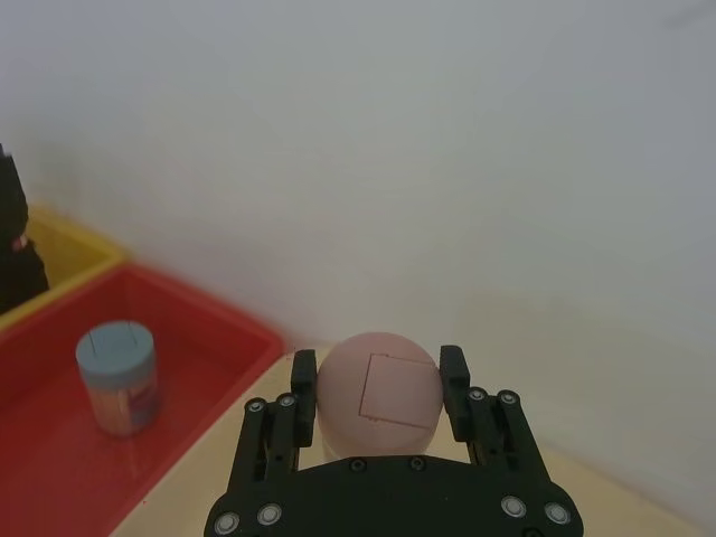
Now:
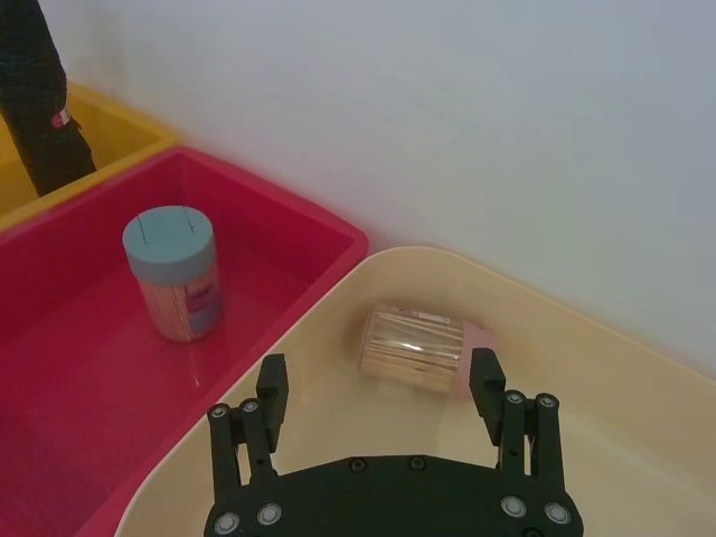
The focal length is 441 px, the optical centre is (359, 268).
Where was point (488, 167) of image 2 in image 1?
[369, 288]
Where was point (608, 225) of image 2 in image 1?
[454, 331]
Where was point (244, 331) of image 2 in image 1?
[179, 423]
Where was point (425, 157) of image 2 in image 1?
[324, 279]
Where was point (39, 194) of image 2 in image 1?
out of view
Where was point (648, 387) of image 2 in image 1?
hidden
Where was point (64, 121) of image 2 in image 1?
[23, 244]
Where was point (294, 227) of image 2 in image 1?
[223, 332]
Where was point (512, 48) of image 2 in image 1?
[375, 212]
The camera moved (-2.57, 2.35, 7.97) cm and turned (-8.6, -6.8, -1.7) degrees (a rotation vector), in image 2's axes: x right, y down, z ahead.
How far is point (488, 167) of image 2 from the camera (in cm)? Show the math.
Same point in image 1: (369, 288)
Lens distortion: small
Without the rotation = (369, 288) rotated by (8.6, 6.8, 1.7) degrees = (422, 223)
Disparity in x = 422 − 488 = -66 px
Pixels from centre = 422 − 359 = 63 px
Depth = (focal length × move right − pixels from centre × move ahead) ÷ disparity = (441 × (-2.57) − 63 × 7.97) ÷ (-66) = (-1133.37 − 502.11) ÷ (-66) = -1635.48 ÷ (-66) = 24.8 cm
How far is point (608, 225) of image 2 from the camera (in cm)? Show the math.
Same point in image 1: (454, 331)
Lens distortion: small
Without the rotation = (454, 331) rotated by (8.6, 6.8, 1.7) degrees = (508, 269)
Disparity in x = 508 − 608 = -100 px
Pixels from centre = 508 − 359 = 149 px
Depth = (focal length × move right − pixels from centre × move ahead) ÷ disparity = (441 × (-2.57) − 149 × 7.97) ÷ (-100) = (-1133.37 − 1187.53) ÷ (-100) = -2320.9 ÷ (-100) = 23.2 cm
